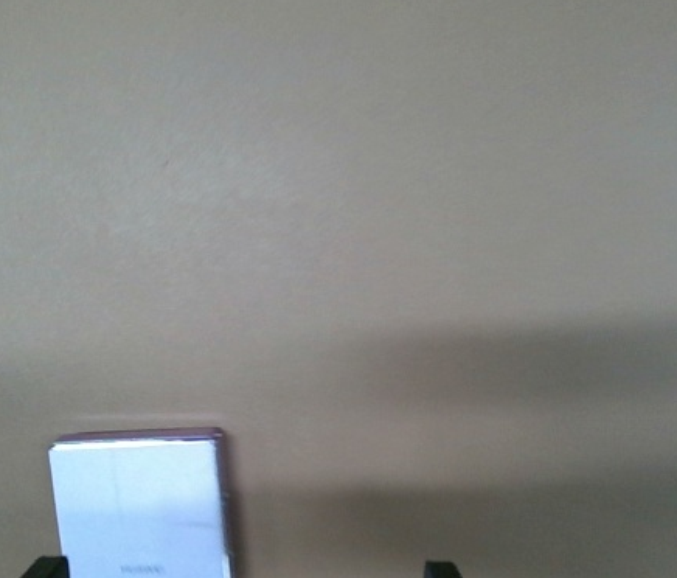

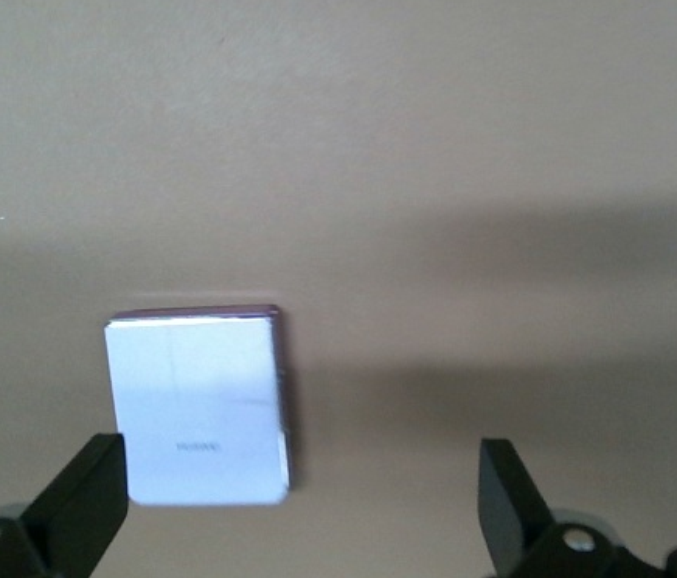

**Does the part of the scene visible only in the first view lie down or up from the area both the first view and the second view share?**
up

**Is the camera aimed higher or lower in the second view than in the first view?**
lower

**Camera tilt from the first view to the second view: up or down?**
down

